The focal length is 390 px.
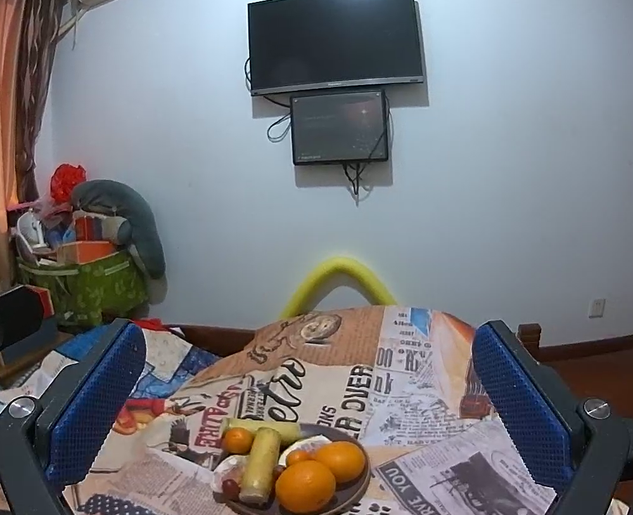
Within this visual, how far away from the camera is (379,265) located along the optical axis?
1688 millimetres

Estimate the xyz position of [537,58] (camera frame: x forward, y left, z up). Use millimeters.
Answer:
(1333, -964, 823)

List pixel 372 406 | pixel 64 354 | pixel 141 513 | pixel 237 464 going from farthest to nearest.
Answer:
1. pixel 64 354
2. pixel 372 406
3. pixel 237 464
4. pixel 141 513

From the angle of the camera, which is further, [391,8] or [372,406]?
[391,8]

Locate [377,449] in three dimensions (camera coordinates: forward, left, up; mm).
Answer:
(495, -84, -268)

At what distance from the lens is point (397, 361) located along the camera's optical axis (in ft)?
2.460

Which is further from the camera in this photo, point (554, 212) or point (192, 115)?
point (192, 115)

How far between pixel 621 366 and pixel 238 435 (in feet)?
6.171

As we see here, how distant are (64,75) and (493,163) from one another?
2.342m

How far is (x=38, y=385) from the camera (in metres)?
0.775

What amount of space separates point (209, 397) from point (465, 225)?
1.279 m

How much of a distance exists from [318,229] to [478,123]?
0.824 meters

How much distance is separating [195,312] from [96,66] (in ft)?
4.779

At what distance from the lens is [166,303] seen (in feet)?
6.379

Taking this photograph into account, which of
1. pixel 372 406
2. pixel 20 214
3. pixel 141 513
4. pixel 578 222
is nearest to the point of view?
pixel 141 513

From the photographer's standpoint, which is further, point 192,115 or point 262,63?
point 192,115

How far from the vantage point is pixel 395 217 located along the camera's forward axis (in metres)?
1.627

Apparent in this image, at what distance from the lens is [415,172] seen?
1.563m

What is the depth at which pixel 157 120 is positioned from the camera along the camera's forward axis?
1727 millimetres

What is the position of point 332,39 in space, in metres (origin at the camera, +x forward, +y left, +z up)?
(1.427, -0.069, 0.882)

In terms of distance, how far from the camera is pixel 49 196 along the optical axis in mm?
1807

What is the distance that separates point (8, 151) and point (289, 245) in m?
1.587

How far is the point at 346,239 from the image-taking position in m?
1.688
